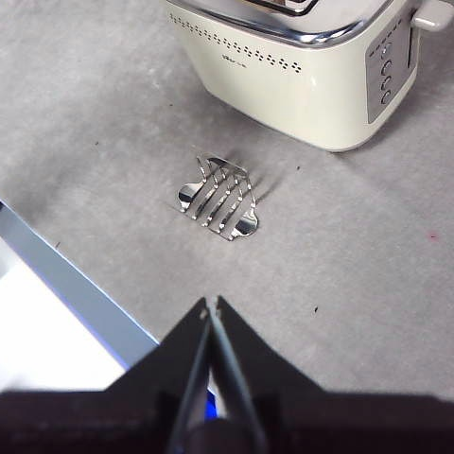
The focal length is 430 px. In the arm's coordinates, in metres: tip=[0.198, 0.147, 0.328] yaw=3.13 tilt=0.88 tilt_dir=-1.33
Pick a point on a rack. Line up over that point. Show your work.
Rack: at (221, 198)
Going straight down, the gripper lands at: (307, 410)
Gap right in the picture ≈ -0.078 m
Gap up in the picture ≈ 0.233 m
Picture right, in the arm's axes = (cos(yaw), sin(yaw)) = (cos(3.13), sin(3.13)) = (-1.000, 0.012)
Picture up, in the arm's axes = (-sin(yaw), cos(yaw)) = (-0.012, -1.000)
Move = gap right · picture right + gap up · picture up = -0.078 · (-1.000, 0.012) + 0.233 · (-0.012, -1.000) = (0.075, -0.234) m
Goal = tip + move = (0.198, 0.147) + (0.075, -0.234) = (0.273, -0.087) m
Distance to move = √(0.075² + (-0.234)²) = 0.246 m
Lined up to begin with (within 0.02 m)? 0.246 ≥ 0.02, so no
